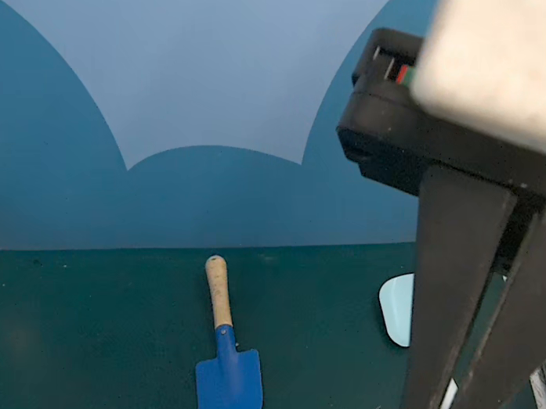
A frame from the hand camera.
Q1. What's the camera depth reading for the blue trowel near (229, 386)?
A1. 478 mm

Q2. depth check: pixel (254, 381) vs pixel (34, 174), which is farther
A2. pixel (34, 174)

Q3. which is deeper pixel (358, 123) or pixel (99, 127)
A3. pixel (99, 127)

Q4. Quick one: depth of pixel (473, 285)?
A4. 117 mm

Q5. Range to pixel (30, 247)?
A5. 737 mm

